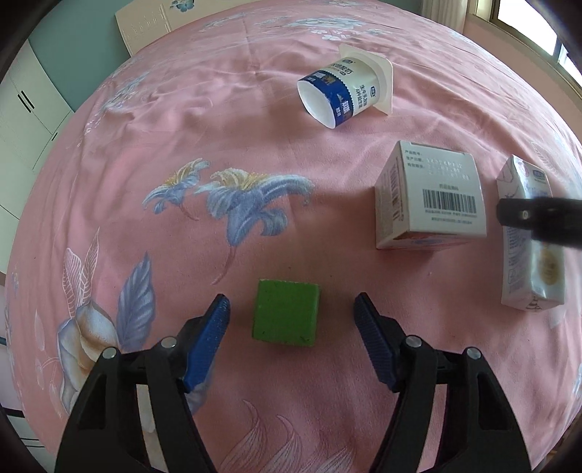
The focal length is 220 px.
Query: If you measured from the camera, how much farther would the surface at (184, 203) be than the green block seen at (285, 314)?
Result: Around 0.054m, I think.
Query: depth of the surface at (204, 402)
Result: 0.098m or so.
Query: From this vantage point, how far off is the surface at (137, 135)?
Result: About 0.206m from the camera.
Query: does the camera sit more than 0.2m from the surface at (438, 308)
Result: no
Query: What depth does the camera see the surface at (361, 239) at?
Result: Looks like 0.128m.
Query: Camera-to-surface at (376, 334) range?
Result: It's roughly 0.082m from the lens.
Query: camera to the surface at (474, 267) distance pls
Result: It's roughly 0.112m from the lens.
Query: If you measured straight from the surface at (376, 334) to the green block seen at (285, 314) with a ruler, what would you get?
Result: Close to 0.040m.
